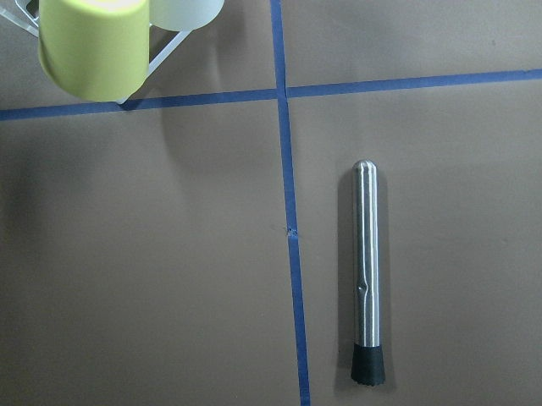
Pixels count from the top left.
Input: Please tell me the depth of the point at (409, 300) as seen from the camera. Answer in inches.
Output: 15.2 in
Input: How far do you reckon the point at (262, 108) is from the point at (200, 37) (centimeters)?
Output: 8.8 cm
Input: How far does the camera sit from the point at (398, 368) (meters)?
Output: 0.389 m
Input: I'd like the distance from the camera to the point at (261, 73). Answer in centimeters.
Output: 37.3 cm
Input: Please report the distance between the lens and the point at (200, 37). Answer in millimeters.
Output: 371 mm
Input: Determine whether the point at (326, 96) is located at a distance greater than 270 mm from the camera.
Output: yes
